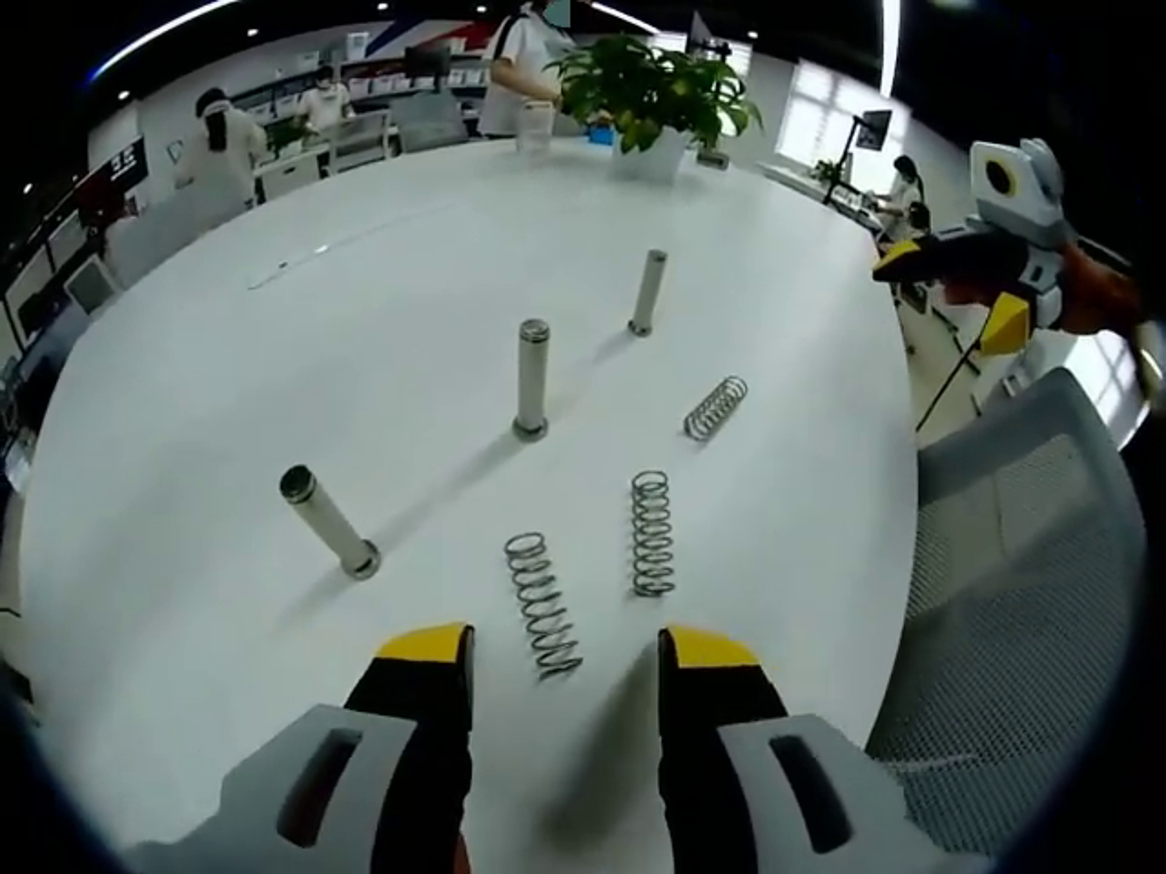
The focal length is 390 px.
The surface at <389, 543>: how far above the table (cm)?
0.0
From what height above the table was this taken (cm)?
13.9
